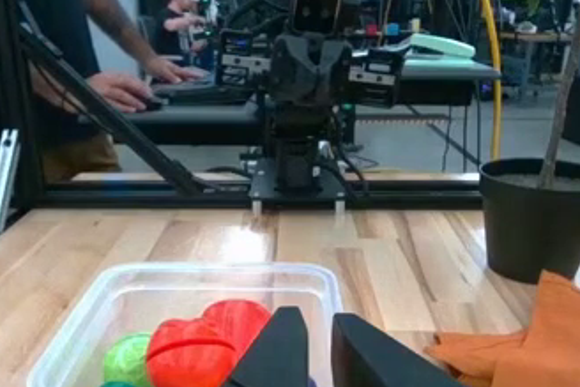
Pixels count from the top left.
State the distance between the gripper fingertips and the light green toy at (124, 363).
a: 54.2 cm
b: 26.6 cm
b
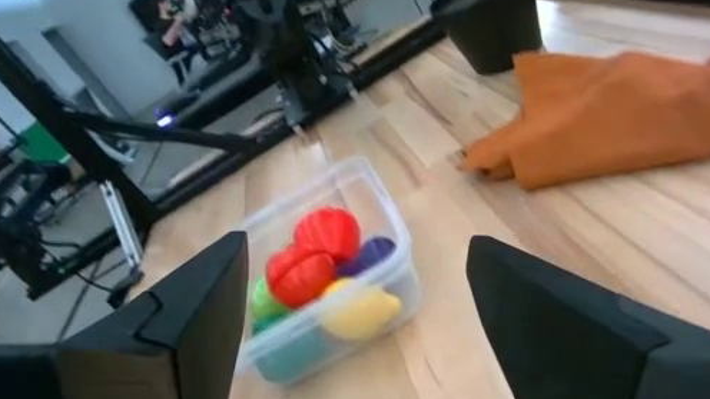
State the distance between the gripper fingertips and the purple toy at (378, 248).
a: 18.4 cm
b: 25.8 cm
b
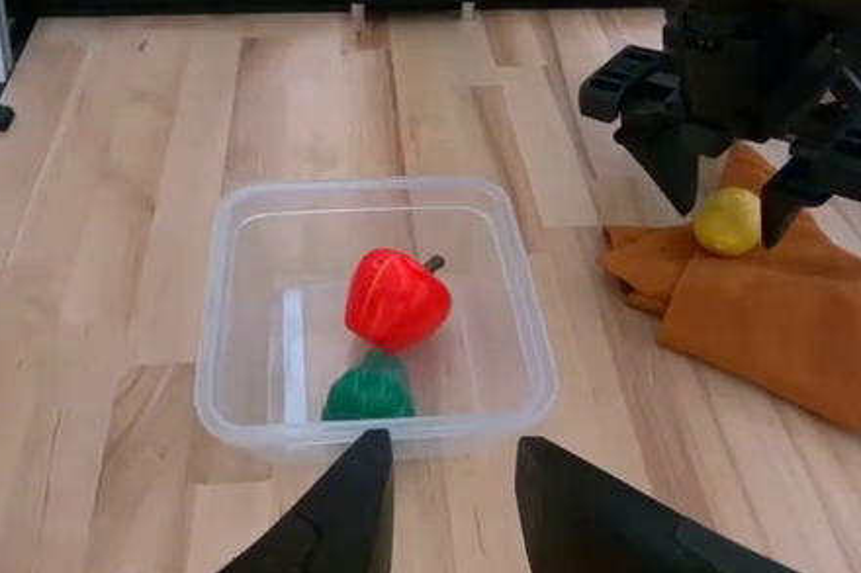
State the distance between the gripper fingertips and the green pepper at (366, 396).
a: 10.7 cm
b: 80.1 cm
c: 20.9 cm
d: 40.9 cm
c
